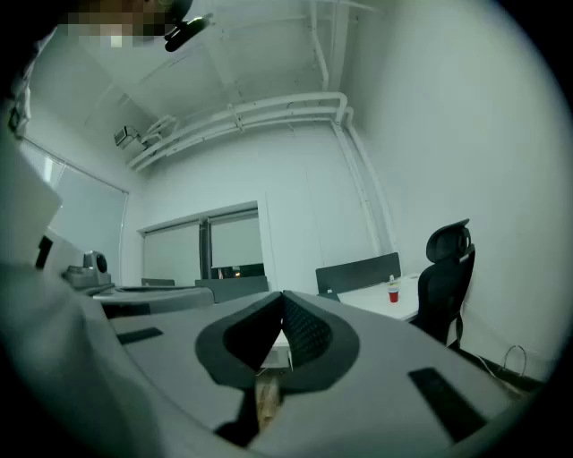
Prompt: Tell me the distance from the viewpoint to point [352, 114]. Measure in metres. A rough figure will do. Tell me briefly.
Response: Depth: 1.4 metres.

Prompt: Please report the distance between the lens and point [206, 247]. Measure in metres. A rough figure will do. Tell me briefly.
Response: 1.6 metres.

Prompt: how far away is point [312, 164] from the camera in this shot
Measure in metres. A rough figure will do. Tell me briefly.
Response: I'd estimate 1.5 metres.

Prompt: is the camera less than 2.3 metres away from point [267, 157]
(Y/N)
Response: Y

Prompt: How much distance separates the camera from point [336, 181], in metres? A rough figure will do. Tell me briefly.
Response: Approximately 1.4 metres.

